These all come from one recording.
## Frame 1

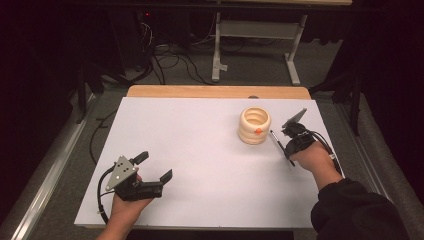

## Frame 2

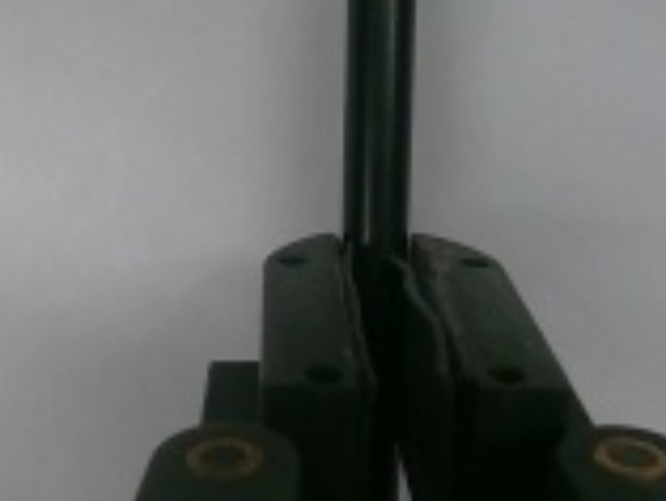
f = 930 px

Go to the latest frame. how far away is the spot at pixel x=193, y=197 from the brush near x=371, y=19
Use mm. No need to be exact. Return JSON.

{"estimate_mm": 43}

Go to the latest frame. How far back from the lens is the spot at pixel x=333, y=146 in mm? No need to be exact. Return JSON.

{"estimate_mm": 117}

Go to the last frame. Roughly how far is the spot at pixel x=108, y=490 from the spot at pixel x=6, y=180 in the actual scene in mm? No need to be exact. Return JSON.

{"estimate_mm": 43}

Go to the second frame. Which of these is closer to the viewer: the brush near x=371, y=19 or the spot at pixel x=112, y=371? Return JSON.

{"estimate": "brush near x=371, y=19"}

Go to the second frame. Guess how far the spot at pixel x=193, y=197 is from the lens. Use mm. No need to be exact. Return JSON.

{"estimate_mm": 117}

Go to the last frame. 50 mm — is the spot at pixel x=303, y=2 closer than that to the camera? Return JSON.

{"estimate": false}

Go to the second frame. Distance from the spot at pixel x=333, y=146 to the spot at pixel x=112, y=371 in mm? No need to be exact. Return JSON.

{"estimate_mm": 41}

